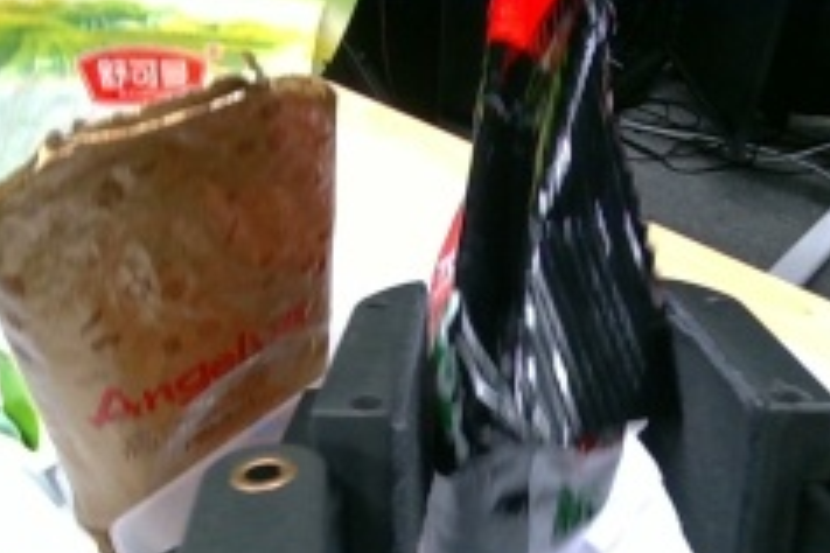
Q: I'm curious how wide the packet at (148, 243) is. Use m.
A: 0.083 meters
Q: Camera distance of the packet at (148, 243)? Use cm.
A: 16.8 centimeters
